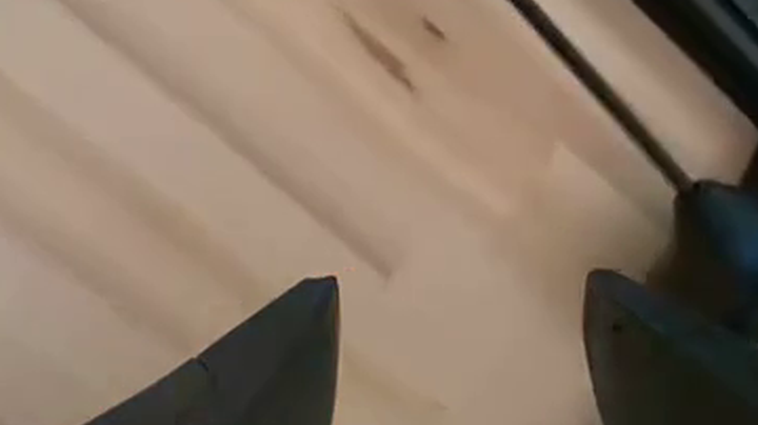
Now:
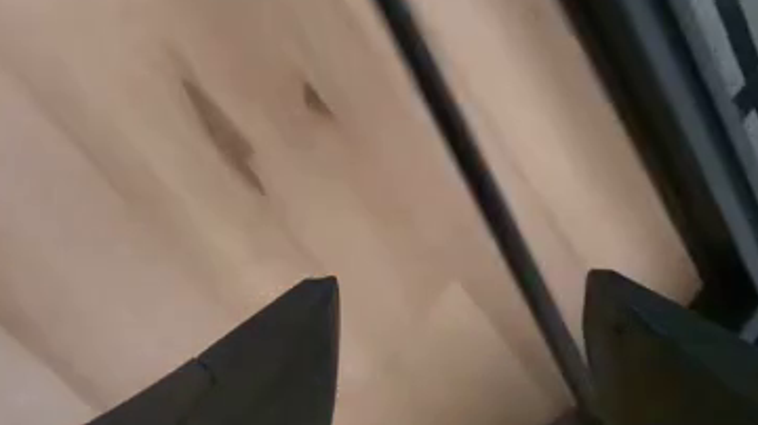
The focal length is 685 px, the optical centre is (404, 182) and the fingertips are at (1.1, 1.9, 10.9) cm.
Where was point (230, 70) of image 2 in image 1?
[378, 15]
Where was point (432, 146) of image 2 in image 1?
[526, 40]
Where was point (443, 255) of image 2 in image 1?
[546, 122]
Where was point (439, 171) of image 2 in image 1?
[533, 57]
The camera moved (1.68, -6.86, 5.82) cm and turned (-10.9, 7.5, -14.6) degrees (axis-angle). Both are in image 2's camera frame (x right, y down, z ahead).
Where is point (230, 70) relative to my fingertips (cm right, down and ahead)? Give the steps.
Same point in image 1: (378, 15)
Lens distortion: small
Without the rotation = (378, 15) rotated by (10.9, -7.5, 14.6) degrees = (347, -146)
Disparity in y = -146 − 70 = -216 px
Pixels from centre = -146 − 182 = -328 px
Depth = (focal length × move down − pixels from centre × move ahead) ÷ disparity = (685 × (-6.86) − (-328) × 5.82) ÷ (-216) = (-4699.1 − (-1908.96)) ÷ (-216) = -2790.14 ÷ (-216) = 12.9 cm
Right of the camera = (x − centre x) × depth ÷ focal length = (230 − 404) × 12.9 ÷ 685 = -3.3 cm
Down from the camera = (y − centre y) × depth ÷ focal length = (70 − 182) × 12.9 ÷ 685 = -2.1 cm
From the fingertips = (right, down, depth) − fingertips = (-3.3, -2.1, 12.9) − (1.1, 1.9, 10.9) = (-4.4, -4.0, 2.0) cm
Would the fingertips close on that exact spot? no
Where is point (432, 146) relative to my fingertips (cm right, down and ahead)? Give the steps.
Same point in image 1: (526, 40)
Lens distortion: small
Without the rotation = (526, 40) rotated by (10.9, -7.5, 14.6) degrees = (490, -72)
Disparity in y = -72 − 146 = -218 px
Pixels from centre = -72 − 182 = -254 px
Depth = (focal length × move down − pixels from centre × move ahead) ÷ disparity = (685 × (-6.86) − (-254) × 5.82) ÷ (-218) = (-4699.1 − (-1478.28)) ÷ (-218) = -3220.82 ÷ (-218) = 14.8 cm
Right of the camera = (x − centre x) × depth ÷ focal length = (432 − 404) × 14.8 ÷ 685 = 0.6 cm
Down from the camera = (y − centre y) × depth ÷ focal length = (146 − 182) × 14.8 ÷ 685 = -0.8 cm
From the fingertips = (right, down, depth) − fingertips = (0.6, -0.8, 14.8) − (1.1, 1.9, 10.9) = (-0.5, -2.7, 3.9) cm
Would the fingertips close on that exact spot? no
